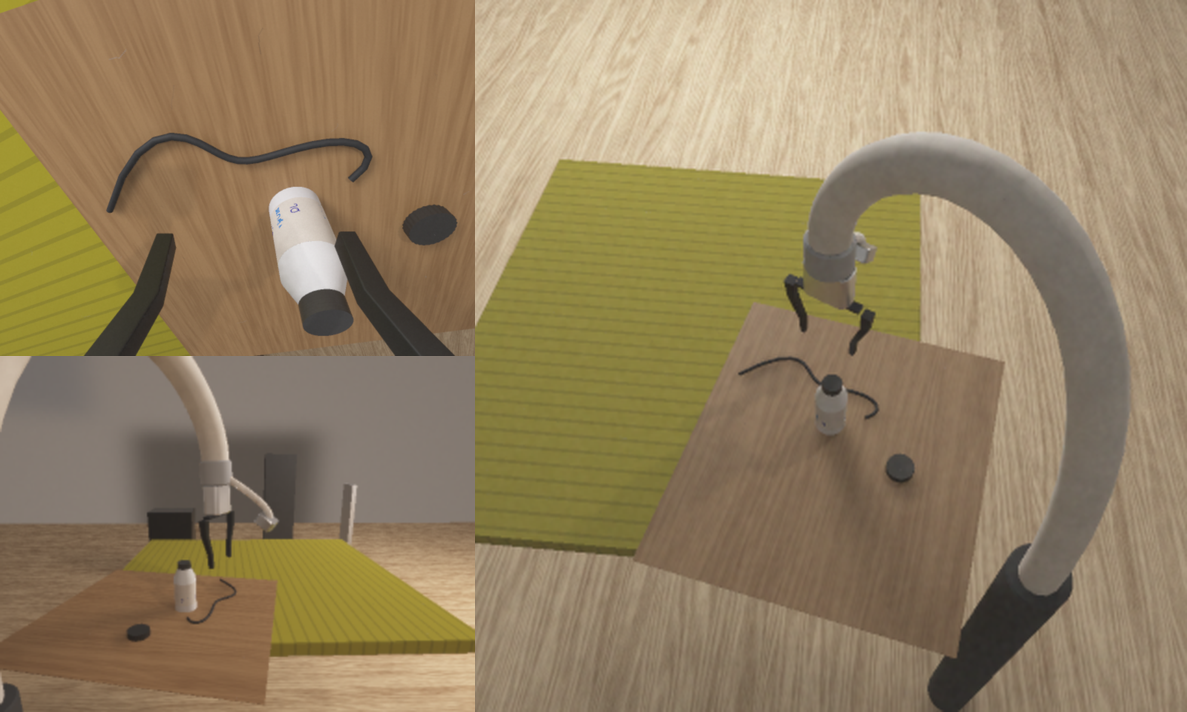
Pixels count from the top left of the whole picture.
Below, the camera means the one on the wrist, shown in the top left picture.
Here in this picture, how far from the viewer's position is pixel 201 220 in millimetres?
255

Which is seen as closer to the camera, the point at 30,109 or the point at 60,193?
the point at 30,109

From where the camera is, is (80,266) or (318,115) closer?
(318,115)

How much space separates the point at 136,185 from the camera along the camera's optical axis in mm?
231

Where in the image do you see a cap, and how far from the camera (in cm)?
(428,224), 24.4 cm

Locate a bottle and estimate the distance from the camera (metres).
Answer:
(309,261), 0.170 metres

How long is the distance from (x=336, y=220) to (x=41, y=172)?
0.27 meters

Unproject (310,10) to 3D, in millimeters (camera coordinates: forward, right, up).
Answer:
(160, 44, 102)

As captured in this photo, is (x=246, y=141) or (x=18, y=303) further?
(x=18, y=303)

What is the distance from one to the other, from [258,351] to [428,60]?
427 millimetres

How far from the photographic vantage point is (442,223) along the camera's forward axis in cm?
24.3

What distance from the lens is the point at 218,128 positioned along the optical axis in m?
0.20

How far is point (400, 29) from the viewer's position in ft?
0.55

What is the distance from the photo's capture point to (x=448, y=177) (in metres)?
0.23

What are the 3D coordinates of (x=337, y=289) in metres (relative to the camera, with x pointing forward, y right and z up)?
(0.163, 0.062, -0.069)

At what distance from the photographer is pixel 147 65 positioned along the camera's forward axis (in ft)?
0.58

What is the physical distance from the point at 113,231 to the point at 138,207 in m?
0.04

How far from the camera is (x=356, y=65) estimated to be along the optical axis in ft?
0.58

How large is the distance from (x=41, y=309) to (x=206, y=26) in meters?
0.39
